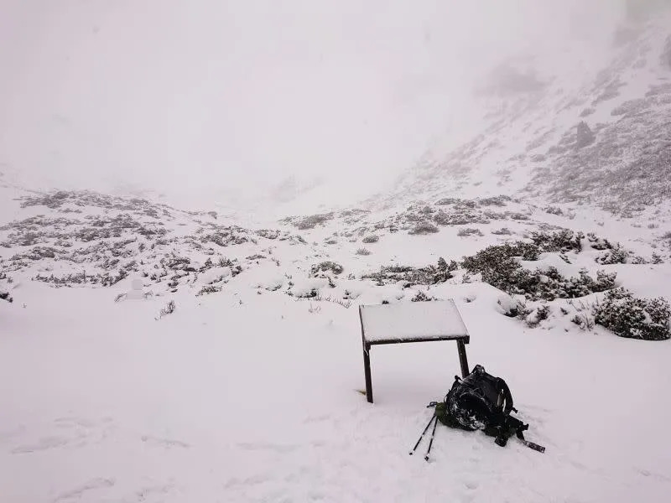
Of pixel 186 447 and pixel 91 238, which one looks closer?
pixel 186 447

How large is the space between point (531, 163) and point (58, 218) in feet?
150

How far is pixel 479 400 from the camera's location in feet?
11.5

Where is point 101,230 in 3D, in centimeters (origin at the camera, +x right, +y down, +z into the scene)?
(-1427, -130, 1980)

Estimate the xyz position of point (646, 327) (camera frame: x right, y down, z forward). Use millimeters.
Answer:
(5161, 1261, 5402)

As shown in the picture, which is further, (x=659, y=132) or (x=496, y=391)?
(x=659, y=132)

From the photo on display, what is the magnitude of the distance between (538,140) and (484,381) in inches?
1975

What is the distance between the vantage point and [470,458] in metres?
3.23

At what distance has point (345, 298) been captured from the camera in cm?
917

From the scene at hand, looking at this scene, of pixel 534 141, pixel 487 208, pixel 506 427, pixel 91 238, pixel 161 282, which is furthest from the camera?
pixel 534 141

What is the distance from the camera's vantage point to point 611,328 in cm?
573

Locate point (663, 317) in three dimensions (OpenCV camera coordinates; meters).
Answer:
(5.45, 1.10, 5.41)

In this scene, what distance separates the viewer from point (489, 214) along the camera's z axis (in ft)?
69.3

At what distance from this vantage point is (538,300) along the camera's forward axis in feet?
25.6

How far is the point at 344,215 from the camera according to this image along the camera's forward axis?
31.0 m

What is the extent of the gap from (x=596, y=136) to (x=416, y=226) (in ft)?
104

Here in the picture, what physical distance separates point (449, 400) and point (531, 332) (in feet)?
11.6

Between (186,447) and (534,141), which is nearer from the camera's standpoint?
(186,447)

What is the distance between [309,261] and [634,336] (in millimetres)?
11470

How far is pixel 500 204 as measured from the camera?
24.0 m

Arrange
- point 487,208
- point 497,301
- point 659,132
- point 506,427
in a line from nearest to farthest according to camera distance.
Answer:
point 506,427 < point 497,301 < point 487,208 < point 659,132

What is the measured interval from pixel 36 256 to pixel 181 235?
6.81 meters

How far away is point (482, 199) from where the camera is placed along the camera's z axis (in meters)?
25.6
